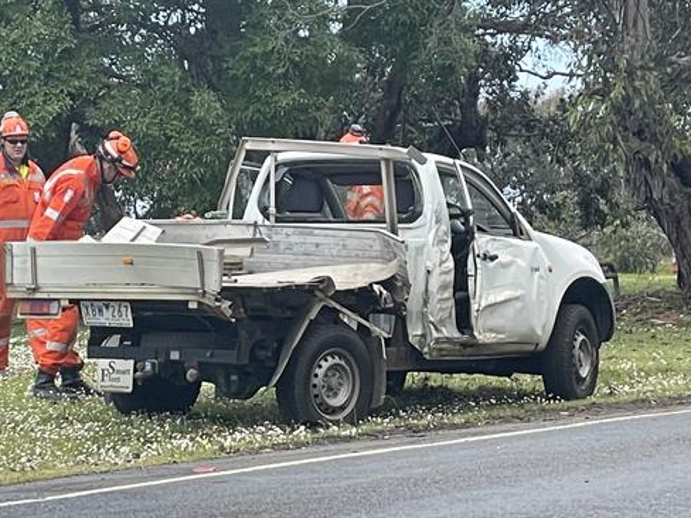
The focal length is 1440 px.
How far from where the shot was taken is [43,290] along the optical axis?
9659mm

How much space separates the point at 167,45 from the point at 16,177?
10313mm

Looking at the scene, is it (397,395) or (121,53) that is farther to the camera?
(121,53)

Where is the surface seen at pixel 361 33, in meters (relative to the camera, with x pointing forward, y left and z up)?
(22.16, -0.25, 3.47)

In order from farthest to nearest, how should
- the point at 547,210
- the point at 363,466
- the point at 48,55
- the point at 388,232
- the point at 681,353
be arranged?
the point at 547,210, the point at 48,55, the point at 681,353, the point at 388,232, the point at 363,466

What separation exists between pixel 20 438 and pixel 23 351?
746 cm

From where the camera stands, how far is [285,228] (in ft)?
34.3

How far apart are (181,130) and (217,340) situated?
11.4 meters

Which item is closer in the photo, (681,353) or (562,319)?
(562,319)

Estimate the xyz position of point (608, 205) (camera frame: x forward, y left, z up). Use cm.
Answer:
(2828, -513, 104)

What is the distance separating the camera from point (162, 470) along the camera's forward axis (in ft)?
27.2

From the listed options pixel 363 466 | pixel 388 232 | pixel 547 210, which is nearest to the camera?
pixel 363 466

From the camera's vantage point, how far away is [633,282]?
113 ft

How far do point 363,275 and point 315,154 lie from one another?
1684 millimetres

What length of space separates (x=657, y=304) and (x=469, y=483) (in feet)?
58.1

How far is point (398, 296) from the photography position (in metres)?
10.4

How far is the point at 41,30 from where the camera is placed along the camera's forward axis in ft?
66.7

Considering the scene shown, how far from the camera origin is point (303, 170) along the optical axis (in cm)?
1156

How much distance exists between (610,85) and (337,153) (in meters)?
8.68

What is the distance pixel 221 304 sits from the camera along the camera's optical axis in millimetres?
9144

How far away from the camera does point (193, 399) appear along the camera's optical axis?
11.0 m

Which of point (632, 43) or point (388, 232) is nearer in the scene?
point (388, 232)

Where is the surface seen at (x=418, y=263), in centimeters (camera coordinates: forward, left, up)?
(1069, -54, -4)
